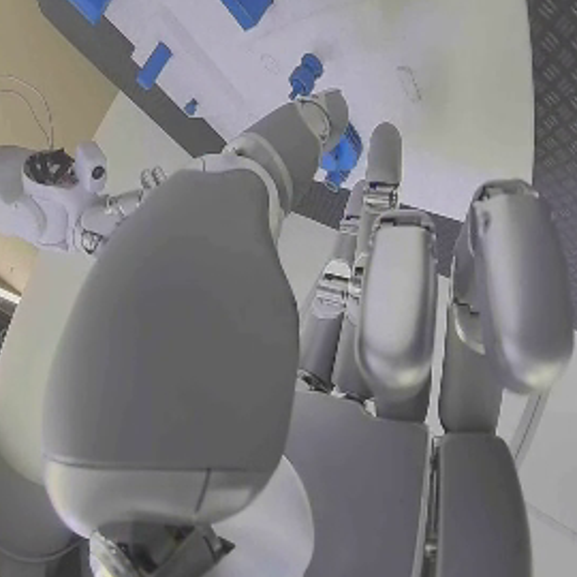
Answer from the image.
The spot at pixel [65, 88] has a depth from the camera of 136.1 centimetres.
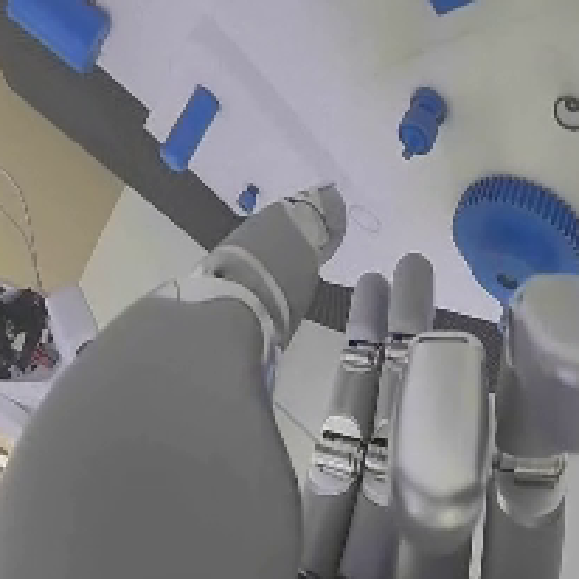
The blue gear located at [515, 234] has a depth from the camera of 12.8 centimetres.
